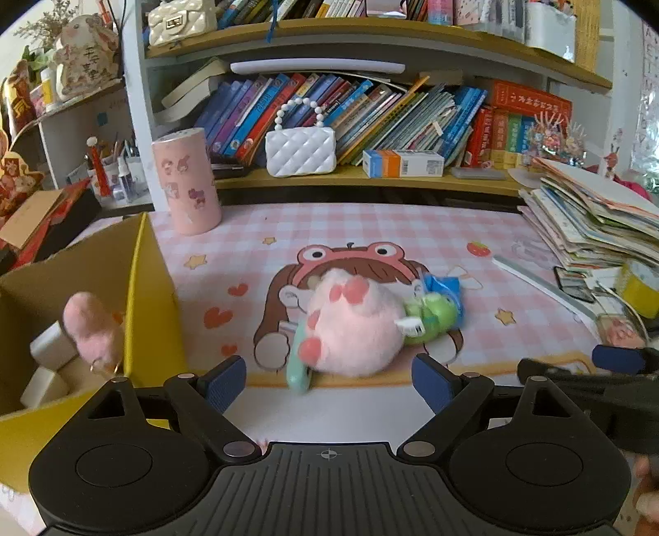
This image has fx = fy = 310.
1. Camera distance of the pink plush toy at x=353, y=335? No need to be exact.
223 mm from the camera.
2. Kindly provide the distance between the pink plush toy at x=353, y=335 and the yellow cardboard box at x=120, y=265. No need to be exact.
Around 256 mm.
3. To pick up the pink plush toy at x=353, y=335, how wide is it across? No need to be exact.
78 mm wide.
